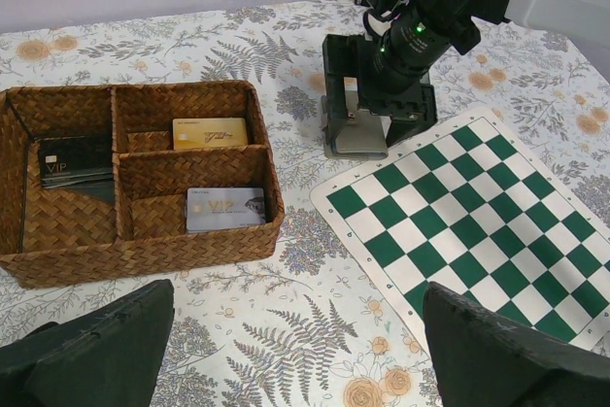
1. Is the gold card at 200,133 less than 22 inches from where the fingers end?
yes
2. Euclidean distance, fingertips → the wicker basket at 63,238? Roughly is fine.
Distance is 37 centimeters.
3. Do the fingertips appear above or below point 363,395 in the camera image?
In the camera image, the fingertips are above point 363,395.
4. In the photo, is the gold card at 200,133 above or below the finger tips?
The gold card at 200,133 appears above the finger tips in the photo.
